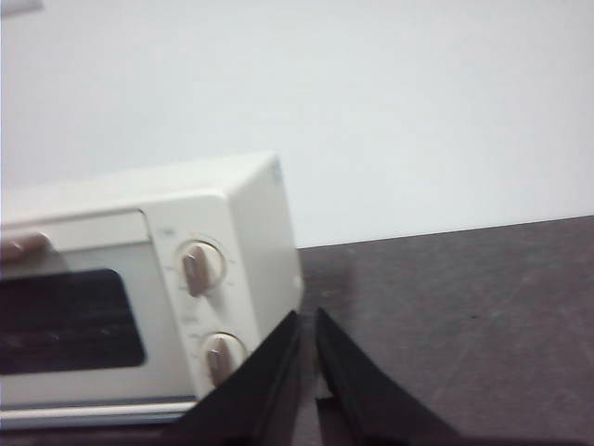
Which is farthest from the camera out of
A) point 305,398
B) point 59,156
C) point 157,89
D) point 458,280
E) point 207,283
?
point 59,156

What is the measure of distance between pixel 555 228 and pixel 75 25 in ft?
2.712

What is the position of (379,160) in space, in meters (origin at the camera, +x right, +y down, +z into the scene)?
(0.126, -0.104, 0.706)

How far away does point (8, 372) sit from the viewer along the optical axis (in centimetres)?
36.6

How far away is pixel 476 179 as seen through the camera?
0.693 m

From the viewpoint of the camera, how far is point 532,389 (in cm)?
34.3

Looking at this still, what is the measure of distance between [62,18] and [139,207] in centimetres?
55.2

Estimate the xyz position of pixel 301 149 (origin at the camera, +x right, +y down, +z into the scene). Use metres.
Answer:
(-0.005, -0.124, 0.714)

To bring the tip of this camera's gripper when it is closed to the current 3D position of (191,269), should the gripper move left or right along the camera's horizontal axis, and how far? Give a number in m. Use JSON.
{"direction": "left", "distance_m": 0.079}

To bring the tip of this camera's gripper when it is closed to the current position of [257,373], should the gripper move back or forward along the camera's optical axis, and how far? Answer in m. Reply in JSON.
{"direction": "back", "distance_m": 0.039}

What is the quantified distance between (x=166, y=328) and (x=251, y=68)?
478mm

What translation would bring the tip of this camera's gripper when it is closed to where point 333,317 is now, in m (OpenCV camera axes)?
(0.035, 0.086, 0.384)

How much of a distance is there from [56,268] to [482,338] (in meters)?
0.389

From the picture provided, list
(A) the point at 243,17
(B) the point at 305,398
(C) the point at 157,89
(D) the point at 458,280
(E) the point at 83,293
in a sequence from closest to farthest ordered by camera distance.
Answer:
(E) the point at 83,293, (B) the point at 305,398, (D) the point at 458,280, (A) the point at 243,17, (C) the point at 157,89

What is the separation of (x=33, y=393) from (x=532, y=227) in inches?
27.49

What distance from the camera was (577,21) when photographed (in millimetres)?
600

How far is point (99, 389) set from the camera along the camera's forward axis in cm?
35.8

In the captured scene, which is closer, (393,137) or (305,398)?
(305,398)

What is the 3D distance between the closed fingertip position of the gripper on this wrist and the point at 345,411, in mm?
51

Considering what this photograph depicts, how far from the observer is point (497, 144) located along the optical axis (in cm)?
67.2

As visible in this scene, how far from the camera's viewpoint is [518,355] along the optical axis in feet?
1.269

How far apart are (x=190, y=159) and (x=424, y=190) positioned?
40.8 cm

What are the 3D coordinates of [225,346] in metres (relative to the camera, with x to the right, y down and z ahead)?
(-0.060, 0.095, 0.320)

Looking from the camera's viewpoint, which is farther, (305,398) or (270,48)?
(270,48)

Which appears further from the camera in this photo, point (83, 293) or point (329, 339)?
point (83, 293)

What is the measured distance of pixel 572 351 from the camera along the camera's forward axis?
14.92 inches

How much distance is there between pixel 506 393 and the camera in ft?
1.129
